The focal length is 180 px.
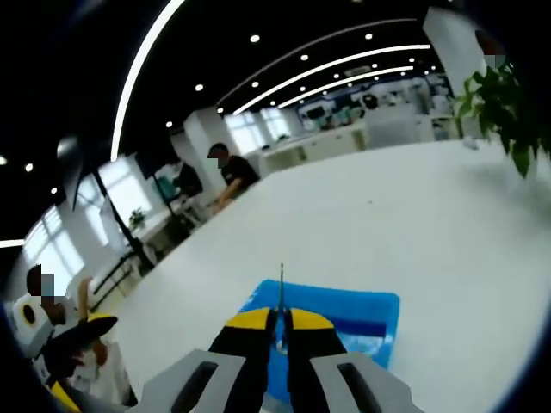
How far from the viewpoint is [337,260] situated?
0.284 m

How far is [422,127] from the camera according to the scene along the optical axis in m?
0.877

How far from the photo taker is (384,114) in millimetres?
1022

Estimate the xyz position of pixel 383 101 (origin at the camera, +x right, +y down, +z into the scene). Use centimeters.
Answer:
(275.8, -311.5, 341.2)

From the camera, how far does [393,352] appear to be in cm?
12.2

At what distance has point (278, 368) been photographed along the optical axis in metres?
0.155

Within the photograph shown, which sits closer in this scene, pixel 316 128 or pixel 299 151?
pixel 299 151

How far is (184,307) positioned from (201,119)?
3865mm

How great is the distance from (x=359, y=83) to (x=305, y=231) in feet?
17.404

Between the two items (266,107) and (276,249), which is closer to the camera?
(276,249)

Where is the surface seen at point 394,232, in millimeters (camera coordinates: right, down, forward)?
(205, 22, 274)

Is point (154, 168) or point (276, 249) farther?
point (154, 168)

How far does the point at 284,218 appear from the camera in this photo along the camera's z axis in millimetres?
508

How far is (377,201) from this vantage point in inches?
15.00

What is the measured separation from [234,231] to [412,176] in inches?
22.43

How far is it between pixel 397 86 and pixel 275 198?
16.416ft

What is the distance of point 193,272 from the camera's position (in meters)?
0.442

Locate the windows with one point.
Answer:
[130, 194]
